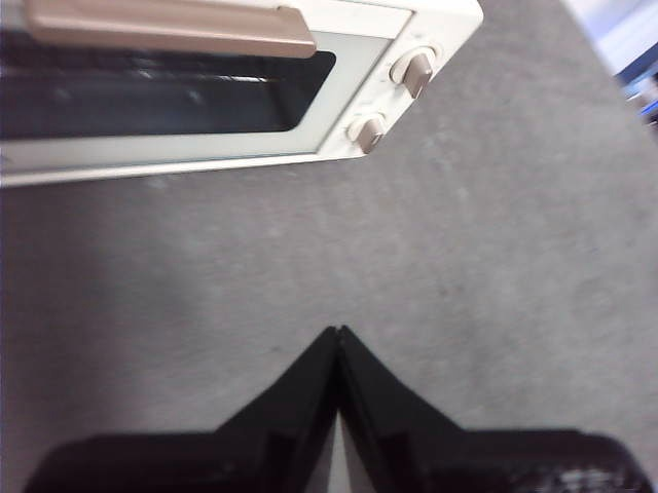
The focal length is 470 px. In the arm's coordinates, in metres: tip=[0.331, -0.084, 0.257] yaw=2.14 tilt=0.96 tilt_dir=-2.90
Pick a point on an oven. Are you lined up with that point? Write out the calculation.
Oven: pixel (207, 92)
Where the gripper would land, going straight down: (186, 460)
Gap right in the picture ~ -0.039 m (measured in the arm's xy plane; from this camera angle, the point appears right of the landing spot)
Gap up in the picture ~ 0.211 m
Picture right, in the arm's axes = (cos(yaw), sin(yaw)) = (cos(2.14), sin(2.14)) = (-0.539, 0.842)
Picture up, in the arm's axes = (-sin(yaw), cos(yaw)) = (-0.842, -0.539)
Move = gap right * picture right + gap up * picture up = -0.039 * (-0.539, 0.842) + 0.211 * (-0.842, -0.539) = (-0.157, -0.147) m
New position = tip + move = (0.331, -0.084) + (-0.157, -0.147) = (0.174, -0.231) m
Distance to move = sqrt((-0.157)**2 + (-0.147)**2) = 0.215 m
Lined up (within 0.02 m)? 0.215 >= 0.02, so no
